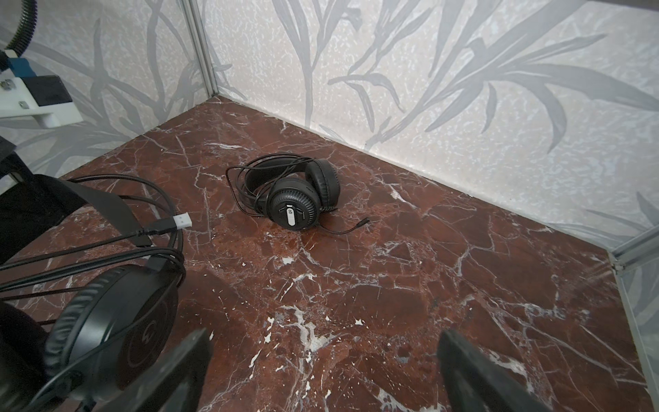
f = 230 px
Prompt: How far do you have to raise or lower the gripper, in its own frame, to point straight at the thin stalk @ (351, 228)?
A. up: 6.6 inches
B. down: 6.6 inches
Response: B

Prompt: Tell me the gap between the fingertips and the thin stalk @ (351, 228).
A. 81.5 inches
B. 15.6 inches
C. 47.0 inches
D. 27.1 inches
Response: B

